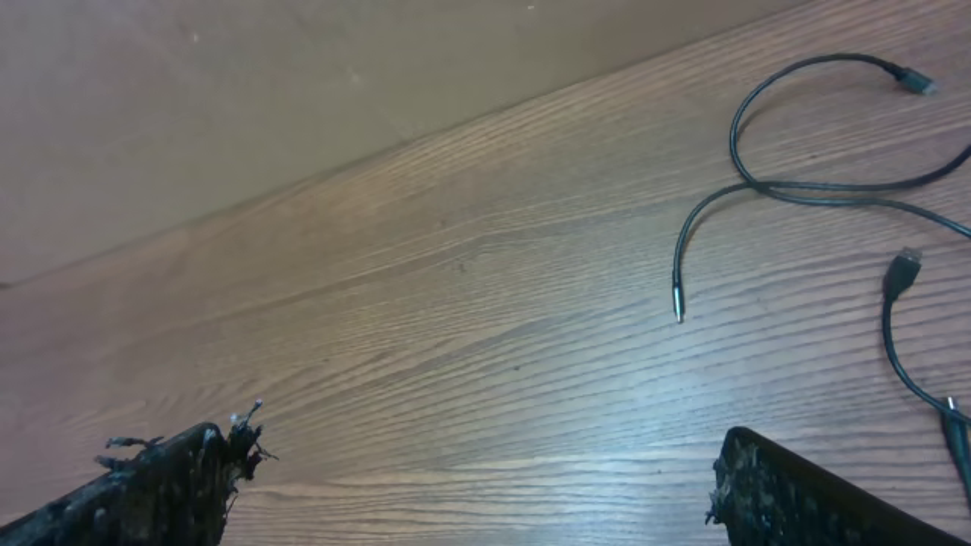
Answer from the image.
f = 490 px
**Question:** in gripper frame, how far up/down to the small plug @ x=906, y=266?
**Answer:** 0.076 metres down

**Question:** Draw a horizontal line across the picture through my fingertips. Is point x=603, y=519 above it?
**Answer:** no

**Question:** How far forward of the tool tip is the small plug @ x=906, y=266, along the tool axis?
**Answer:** 0.262 metres

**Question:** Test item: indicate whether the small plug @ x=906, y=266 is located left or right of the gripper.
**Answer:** right

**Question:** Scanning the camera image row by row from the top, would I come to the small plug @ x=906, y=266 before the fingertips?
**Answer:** yes

